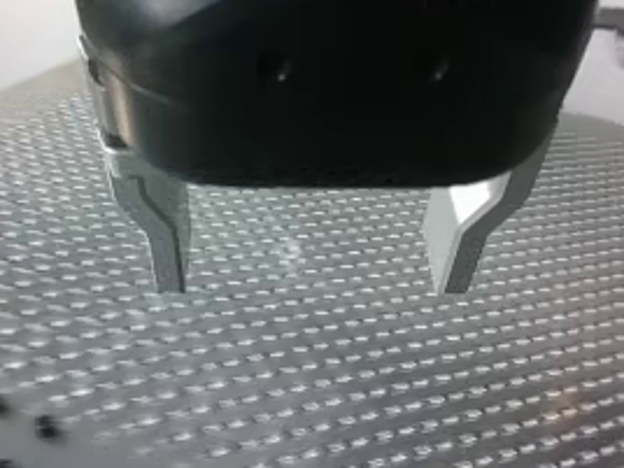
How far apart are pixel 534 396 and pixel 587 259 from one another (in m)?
0.182

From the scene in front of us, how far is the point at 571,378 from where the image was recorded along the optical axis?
431 mm

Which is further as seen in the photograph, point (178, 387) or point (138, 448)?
point (178, 387)

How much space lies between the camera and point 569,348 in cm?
45.7

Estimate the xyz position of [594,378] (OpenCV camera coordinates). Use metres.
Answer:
(0.167, 0.086, 0.434)

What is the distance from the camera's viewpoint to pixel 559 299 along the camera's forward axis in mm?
502

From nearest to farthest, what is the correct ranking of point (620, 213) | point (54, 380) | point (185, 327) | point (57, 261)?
point (54, 380) < point (185, 327) < point (57, 261) < point (620, 213)

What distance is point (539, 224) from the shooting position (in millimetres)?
594

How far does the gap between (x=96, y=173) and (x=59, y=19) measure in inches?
45.07

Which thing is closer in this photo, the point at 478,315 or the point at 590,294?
the point at 478,315

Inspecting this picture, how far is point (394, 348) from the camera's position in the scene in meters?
0.428

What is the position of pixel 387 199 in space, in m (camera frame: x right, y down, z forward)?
(0.062, -0.029, 0.591)

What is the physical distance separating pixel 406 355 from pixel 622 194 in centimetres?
34.7

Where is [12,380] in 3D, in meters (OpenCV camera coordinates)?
(-0.154, 0.075, 0.354)

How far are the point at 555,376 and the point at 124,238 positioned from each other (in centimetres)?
28.9

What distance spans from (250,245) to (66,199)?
5.61 inches

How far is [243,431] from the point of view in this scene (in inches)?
13.81

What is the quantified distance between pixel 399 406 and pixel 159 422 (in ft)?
0.422

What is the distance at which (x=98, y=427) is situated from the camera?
0.338 metres

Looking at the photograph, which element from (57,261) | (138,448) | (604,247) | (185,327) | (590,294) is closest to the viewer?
(138,448)

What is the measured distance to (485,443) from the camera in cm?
37.3

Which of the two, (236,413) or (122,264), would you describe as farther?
(122,264)

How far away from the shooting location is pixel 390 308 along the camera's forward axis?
1.514 ft
